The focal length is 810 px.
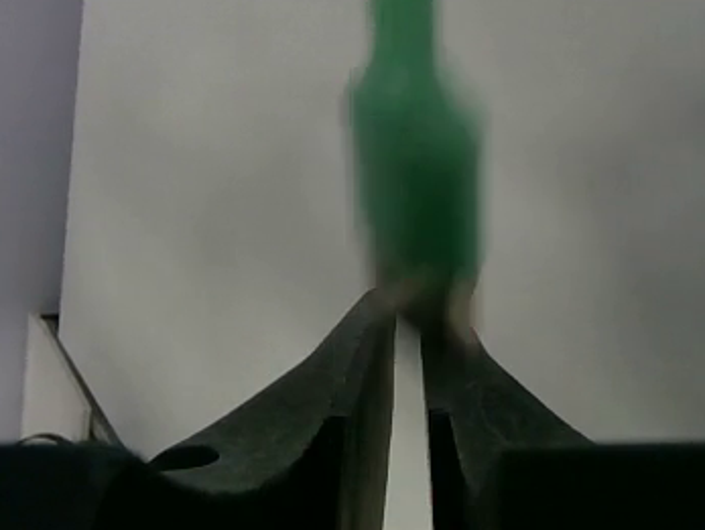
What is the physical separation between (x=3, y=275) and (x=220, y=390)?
387mm

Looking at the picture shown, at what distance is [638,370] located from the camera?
0.556 feet

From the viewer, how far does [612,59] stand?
172 mm

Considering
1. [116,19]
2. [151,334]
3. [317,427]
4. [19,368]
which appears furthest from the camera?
[19,368]

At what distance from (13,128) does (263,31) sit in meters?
0.395

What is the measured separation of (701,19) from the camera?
0.152m

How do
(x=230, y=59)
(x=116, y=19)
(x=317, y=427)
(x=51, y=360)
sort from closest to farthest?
1. (x=317, y=427)
2. (x=230, y=59)
3. (x=116, y=19)
4. (x=51, y=360)

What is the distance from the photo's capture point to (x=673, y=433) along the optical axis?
0.533ft

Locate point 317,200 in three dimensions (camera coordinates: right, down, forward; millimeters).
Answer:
(-12, -24, 291)

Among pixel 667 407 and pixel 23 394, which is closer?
pixel 667 407

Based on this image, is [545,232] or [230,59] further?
[230,59]

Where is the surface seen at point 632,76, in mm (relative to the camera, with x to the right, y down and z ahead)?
(61, -41, 167)

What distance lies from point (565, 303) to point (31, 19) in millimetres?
568

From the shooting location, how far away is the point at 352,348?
4.71 inches

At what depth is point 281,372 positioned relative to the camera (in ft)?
0.339

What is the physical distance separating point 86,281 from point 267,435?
1.689ft

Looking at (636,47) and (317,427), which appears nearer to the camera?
(317,427)

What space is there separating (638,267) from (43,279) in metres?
0.618

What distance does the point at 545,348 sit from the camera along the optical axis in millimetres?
194

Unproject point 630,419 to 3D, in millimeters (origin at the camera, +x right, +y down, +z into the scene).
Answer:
(60, 34, 172)

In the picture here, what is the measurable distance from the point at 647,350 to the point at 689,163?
41 mm

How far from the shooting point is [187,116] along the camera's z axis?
40.1cm

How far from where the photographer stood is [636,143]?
16.7 cm
